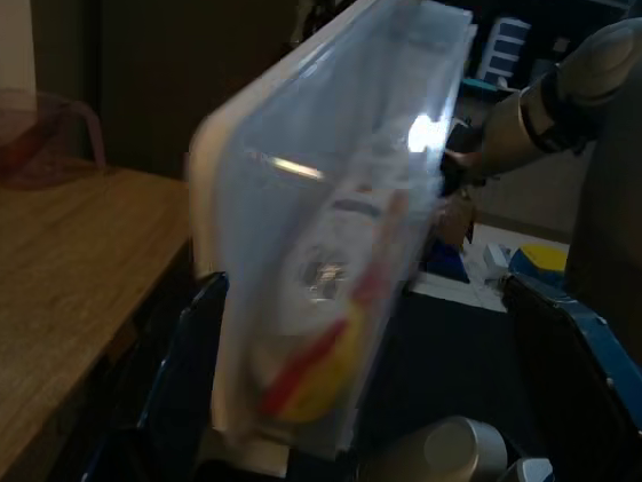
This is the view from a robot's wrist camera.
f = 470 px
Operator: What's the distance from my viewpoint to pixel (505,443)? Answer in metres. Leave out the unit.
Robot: 0.480
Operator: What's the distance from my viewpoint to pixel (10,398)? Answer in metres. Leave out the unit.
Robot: 0.331
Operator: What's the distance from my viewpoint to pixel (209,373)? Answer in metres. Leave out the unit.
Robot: 0.091
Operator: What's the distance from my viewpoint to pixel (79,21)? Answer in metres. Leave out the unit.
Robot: 0.795
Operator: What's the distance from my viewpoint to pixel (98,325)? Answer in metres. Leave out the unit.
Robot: 0.417
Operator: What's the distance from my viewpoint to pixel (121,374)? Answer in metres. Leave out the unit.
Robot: 0.074
